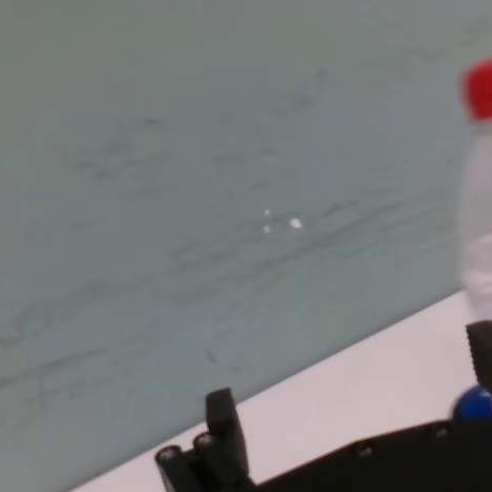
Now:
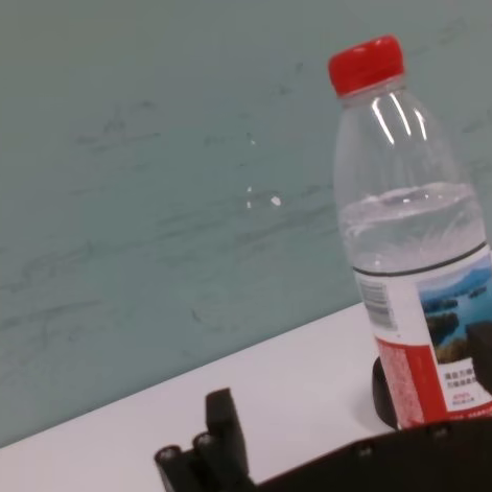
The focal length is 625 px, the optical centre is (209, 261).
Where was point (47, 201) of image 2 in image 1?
[40, 237]
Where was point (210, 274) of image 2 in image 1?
[226, 309]
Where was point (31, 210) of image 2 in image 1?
[22, 249]
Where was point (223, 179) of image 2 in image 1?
[237, 201]
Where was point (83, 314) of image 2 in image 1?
[86, 366]
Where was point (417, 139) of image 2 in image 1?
out of view
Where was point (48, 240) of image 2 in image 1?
[43, 283]
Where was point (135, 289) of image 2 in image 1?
[144, 333]
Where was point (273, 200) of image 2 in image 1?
[292, 222]
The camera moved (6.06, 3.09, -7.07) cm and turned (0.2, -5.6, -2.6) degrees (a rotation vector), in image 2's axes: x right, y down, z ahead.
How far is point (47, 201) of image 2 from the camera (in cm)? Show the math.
Match in image 1: (40, 237)
Lens distortion: small
With the camera's turn undone = (40, 237) rotated by (-0.2, 5.6, 2.6) degrees = (105, 234)
Shift in x = 105 - 47 = 58 px
Pixels from centre = 105 - 209 = -104 px
Depth = (focal length · move right - pixels from centre · move ahead) / shift = (625 · 6.06 - (-104) · (-7.07)) / 58 = (3787.5 - 735.28) / 58 = 3052.22 / 58 = 52.6 cm
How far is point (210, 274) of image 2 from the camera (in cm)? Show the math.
Match in image 1: (226, 309)
Lens distortion: small
With the camera's turn undone = (226, 309) rotated by (-0.2, 5.6, 2.6) degrees = (285, 314)
Shift in x = 285 - 210 = 75 px
Pixels from centre = 285 - 209 = 76 px
Depth = (focal length · move right - pixels from centre · move ahead) / shift = (625 · 6.06 - 76 · (-7.07)) / 75 = (3787.5 - (-537.32)) / 75 = 4324.82 / 75 = 57.7 cm
